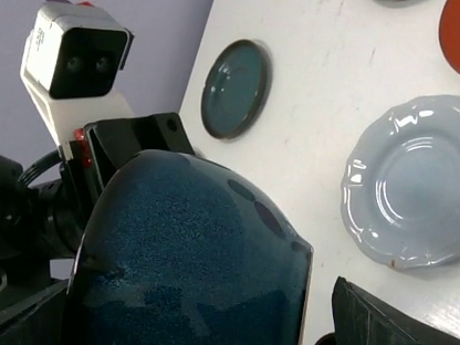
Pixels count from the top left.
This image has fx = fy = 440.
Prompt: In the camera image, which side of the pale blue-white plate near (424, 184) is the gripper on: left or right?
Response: Left

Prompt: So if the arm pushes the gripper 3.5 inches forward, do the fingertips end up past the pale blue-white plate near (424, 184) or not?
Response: No

